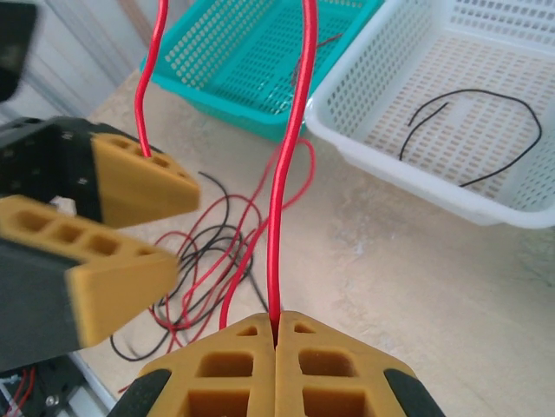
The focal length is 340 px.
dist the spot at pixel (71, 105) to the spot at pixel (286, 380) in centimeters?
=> 75.2 centimetres.
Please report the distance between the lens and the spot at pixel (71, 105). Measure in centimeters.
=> 65.7 centimetres.
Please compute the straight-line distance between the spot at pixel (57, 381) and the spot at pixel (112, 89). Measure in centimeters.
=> 54.9 centimetres.
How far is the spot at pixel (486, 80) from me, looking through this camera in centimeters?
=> 46.0 centimetres.
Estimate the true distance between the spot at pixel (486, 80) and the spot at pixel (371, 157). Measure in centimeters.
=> 26.0 centimetres.
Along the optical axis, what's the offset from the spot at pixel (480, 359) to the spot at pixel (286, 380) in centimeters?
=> -27.1 centimetres.
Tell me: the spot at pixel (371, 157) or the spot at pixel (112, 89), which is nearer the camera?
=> The spot at pixel (371, 157).
